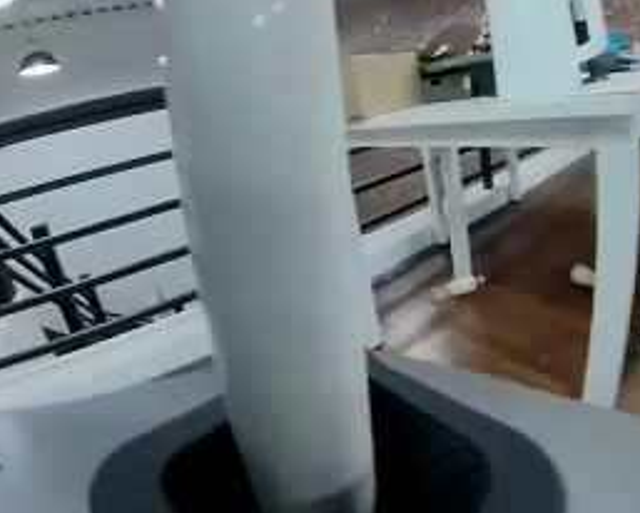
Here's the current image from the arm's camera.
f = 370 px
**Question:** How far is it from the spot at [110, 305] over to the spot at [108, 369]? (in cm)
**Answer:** 517.1 centimeters

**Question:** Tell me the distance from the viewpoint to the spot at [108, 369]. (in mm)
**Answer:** 1271 millimeters

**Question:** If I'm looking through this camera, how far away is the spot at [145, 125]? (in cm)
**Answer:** 545.6 centimeters

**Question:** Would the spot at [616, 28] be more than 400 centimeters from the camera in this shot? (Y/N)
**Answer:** N

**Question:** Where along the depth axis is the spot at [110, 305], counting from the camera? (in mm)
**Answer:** 5737 millimeters

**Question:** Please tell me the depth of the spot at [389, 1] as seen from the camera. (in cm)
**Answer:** 393.3 centimeters

